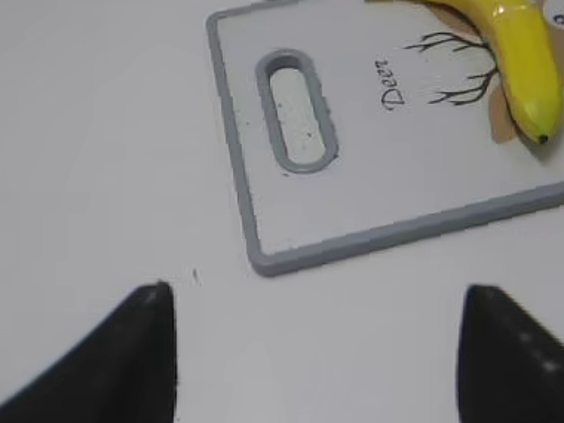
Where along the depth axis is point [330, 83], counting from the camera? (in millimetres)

475mm

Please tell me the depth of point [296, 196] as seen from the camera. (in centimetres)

42.5cm

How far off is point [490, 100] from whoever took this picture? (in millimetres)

448mm

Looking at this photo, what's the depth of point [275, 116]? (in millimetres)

464mm

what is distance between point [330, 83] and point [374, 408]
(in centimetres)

21.3cm

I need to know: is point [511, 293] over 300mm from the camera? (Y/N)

Y

